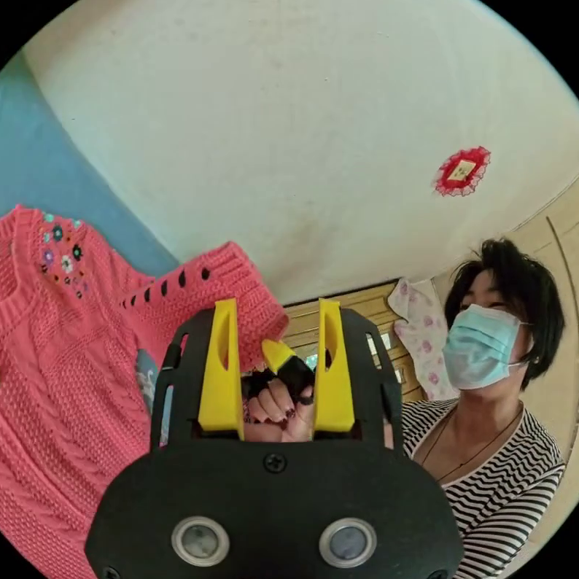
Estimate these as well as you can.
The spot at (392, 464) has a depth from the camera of 4.2 centimetres.
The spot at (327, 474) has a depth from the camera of 4.1 centimetres.
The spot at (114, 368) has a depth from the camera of 29.3 centimetres.
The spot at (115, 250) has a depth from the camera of 37.1 centimetres.
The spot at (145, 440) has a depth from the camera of 24.9 centimetres.
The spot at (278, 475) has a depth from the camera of 4.0 centimetres.
